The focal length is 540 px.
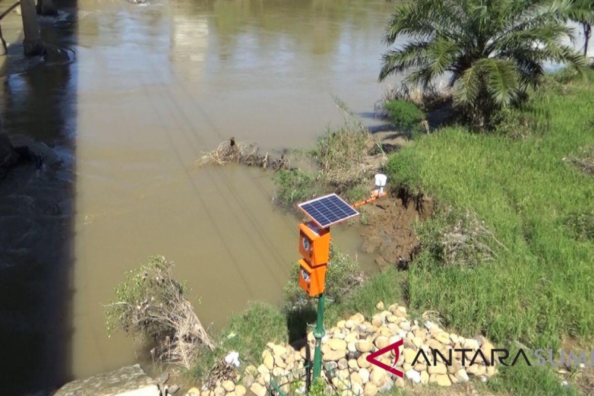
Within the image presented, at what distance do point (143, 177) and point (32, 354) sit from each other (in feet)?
13.8

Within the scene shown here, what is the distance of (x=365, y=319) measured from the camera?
17.9ft

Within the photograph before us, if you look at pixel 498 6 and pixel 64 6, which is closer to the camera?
pixel 498 6

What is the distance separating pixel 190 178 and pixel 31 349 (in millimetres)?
4291

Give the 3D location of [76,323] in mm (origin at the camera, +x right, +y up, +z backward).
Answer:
(-2506, -1429, -6176)

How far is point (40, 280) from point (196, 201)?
2.74 m

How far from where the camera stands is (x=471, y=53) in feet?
32.5

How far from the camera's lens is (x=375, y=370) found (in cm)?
462

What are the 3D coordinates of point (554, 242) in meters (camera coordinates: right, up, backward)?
(2.99, -0.51, -6.30)

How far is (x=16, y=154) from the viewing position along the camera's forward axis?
30.8 ft

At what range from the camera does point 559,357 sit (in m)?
4.71

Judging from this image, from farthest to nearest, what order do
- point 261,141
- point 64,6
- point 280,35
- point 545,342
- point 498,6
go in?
point 64,6 → point 280,35 → point 261,141 → point 498,6 → point 545,342

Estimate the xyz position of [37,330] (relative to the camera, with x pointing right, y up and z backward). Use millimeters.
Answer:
(-2890, -1476, -6047)

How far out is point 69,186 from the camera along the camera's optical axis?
29.6ft

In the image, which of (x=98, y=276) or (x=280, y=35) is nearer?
(x=98, y=276)

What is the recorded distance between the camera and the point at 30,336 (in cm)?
595

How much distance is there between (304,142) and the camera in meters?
11.2

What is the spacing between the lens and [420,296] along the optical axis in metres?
5.66

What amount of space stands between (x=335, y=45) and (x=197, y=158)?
10.8m

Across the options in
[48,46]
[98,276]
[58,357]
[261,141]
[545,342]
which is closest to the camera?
[545,342]

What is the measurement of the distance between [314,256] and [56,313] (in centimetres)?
382

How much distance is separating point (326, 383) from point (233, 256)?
327 cm

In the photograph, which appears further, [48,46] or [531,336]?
[48,46]
